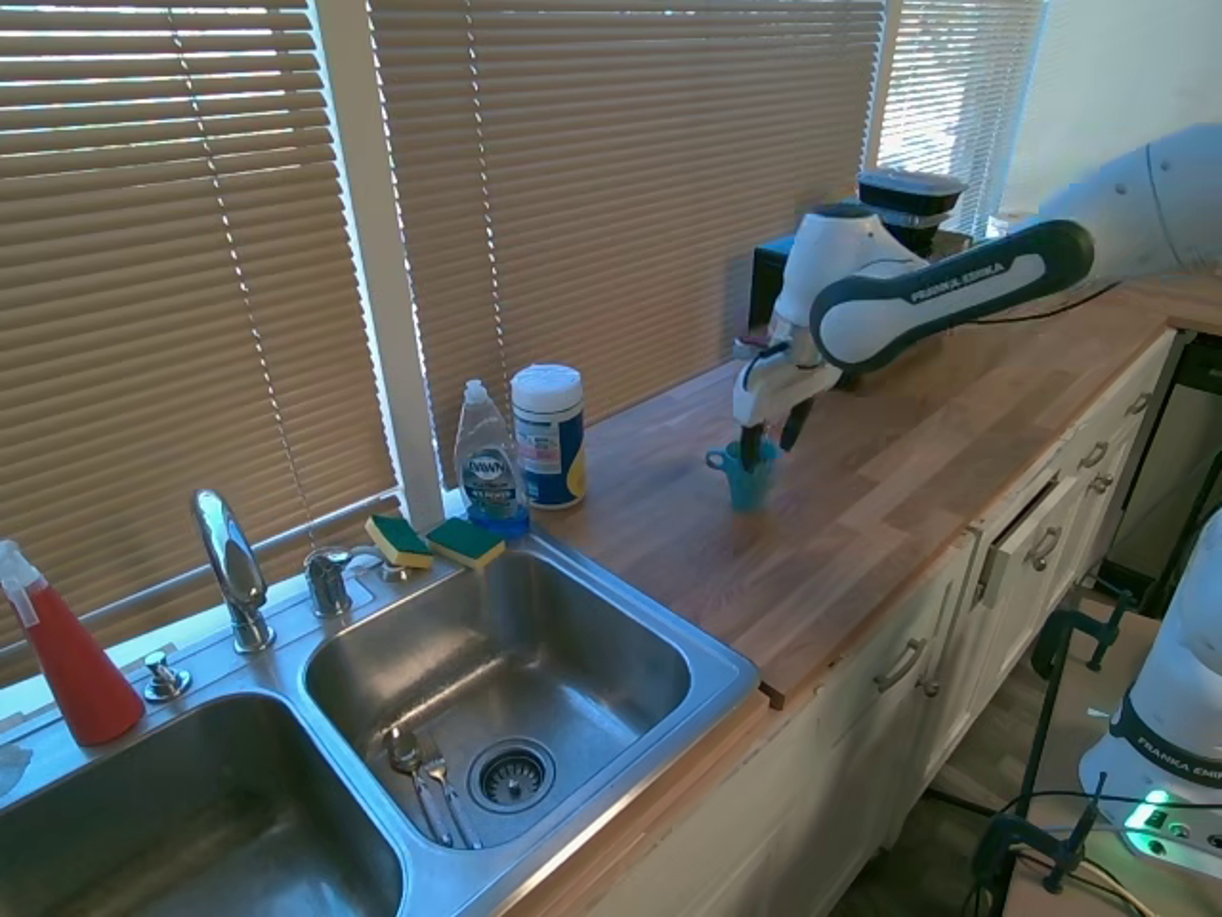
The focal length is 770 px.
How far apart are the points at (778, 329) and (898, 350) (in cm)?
18.5
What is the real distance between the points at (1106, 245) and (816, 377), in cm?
37.6
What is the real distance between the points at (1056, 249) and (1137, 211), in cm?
6.5
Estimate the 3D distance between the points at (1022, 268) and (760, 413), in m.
0.335
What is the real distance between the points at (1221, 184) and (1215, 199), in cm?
1.1
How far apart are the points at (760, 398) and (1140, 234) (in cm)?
39.6
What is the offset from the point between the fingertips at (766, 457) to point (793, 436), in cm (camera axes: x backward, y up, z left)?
-0.5, 2.9, -3.8
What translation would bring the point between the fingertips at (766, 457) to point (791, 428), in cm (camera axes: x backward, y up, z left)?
-0.3, 3.9, -3.5
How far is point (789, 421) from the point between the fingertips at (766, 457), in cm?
5.9
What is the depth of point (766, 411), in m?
0.942
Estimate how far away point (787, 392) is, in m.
0.954
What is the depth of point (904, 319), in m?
0.740
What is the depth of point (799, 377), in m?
0.959
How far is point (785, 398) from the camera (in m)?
0.959
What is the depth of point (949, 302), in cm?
71.5
